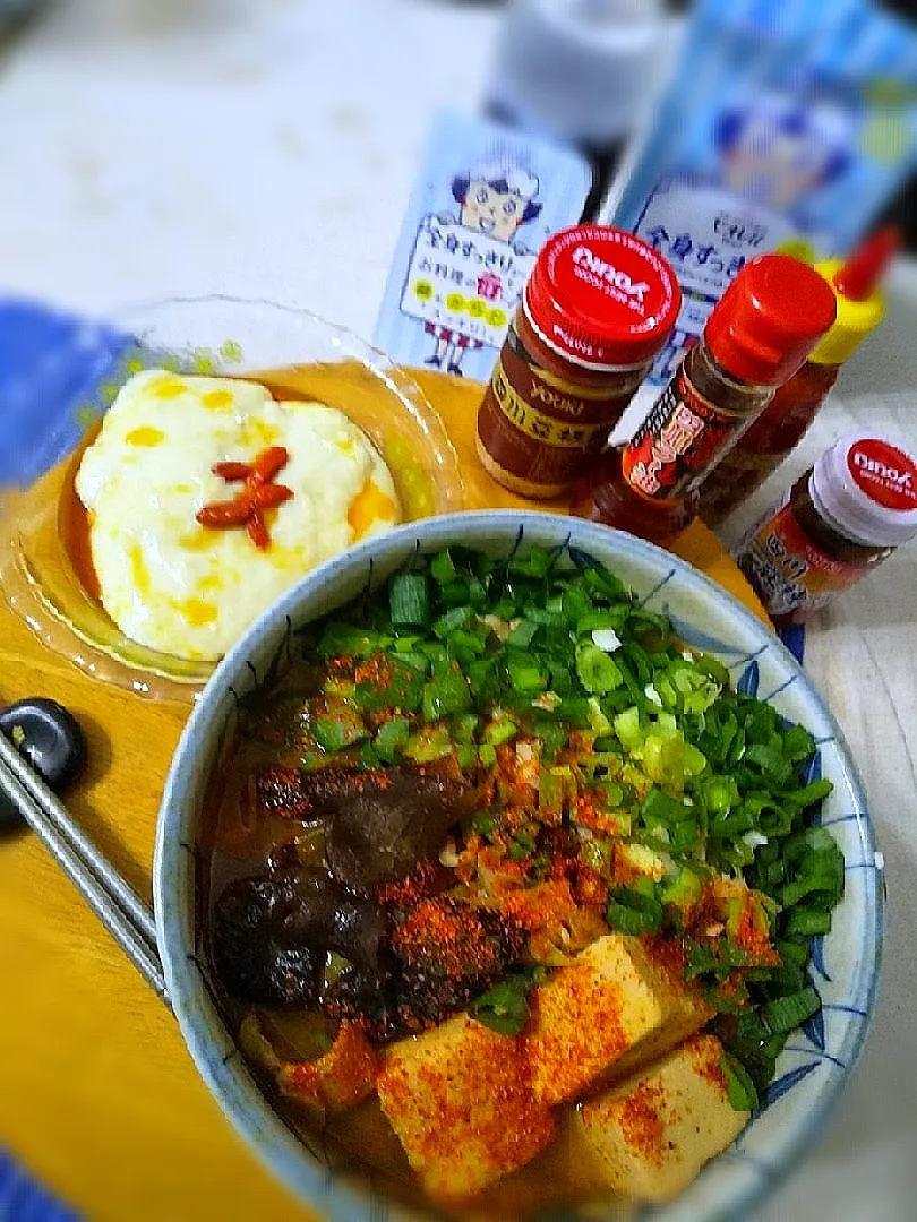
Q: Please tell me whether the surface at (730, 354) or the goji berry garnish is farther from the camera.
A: the goji berry garnish
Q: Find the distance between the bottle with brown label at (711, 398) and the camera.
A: 354 mm
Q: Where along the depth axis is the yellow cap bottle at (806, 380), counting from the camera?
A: 389 mm
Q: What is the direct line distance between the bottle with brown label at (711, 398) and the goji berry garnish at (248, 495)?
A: 146 mm
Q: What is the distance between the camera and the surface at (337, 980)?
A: 333 mm
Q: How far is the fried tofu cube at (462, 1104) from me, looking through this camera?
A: 320 mm
